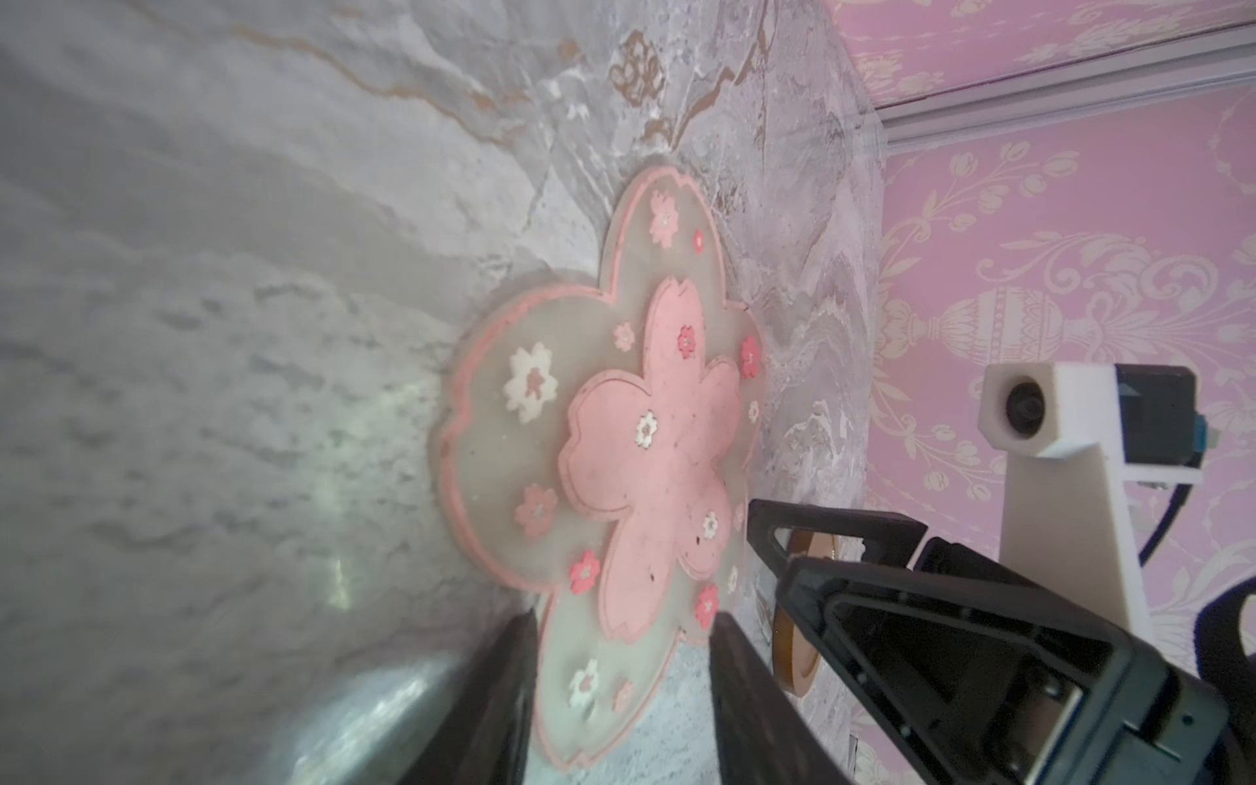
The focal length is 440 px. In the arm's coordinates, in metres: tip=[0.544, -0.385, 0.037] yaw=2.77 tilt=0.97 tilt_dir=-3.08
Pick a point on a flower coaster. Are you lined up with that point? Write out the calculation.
Flower coaster: at (595, 443)
Going straight down, the gripper lands at: (554, 606)
Gap right in the picture: about 0.014 m
Gap up in the picture: about 0.036 m
Picture right, in the arm's axes = (cos(yaw), sin(yaw)) = (cos(2.77), sin(2.77)) = (-0.932, 0.363)
Picture up, in the arm's axes = (-sin(yaw), cos(yaw)) = (-0.363, -0.932)
Move = gap right * picture right + gap up * picture up = 0.014 * (-0.932, 0.363) + 0.036 * (-0.363, -0.932) = (-0.026, -0.028) m
New position = tip + move = (0.544, -0.385) + (-0.026, -0.028) = (0.518, -0.413) m
Length of the move = sqrt((-0.026)^2 + (-0.028)^2) = 0.038 m
Lined up (within 0.02 m)? 0.038 >= 0.02, so no
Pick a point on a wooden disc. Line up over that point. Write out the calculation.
Wooden disc: at (795, 661)
Going straight down, the gripper lands at: (554, 606)
Gap right in the picture: about 0.182 m
Gap up in the picture: about -0.117 m
Picture right, in the arm's axes = (cos(yaw), sin(yaw)) = (cos(2.77), sin(2.77)) = (-0.932, 0.363)
Picture up, in the arm's axes = (-sin(yaw), cos(yaw)) = (-0.363, -0.932)
Move = gap right * picture right + gap up * picture up = 0.182 * (-0.932, 0.363) + (-0.117) * (-0.363, -0.932) = (-0.127, 0.175) m
New position = tip + move = (0.544, -0.385) + (-0.127, 0.175) = (0.417, -0.210) m
Length of the move = sqrt((-0.127)^2 + 0.175^2) = 0.216 m
Lined up already (within 0.02 m)? 0.216 >= 0.02, so no
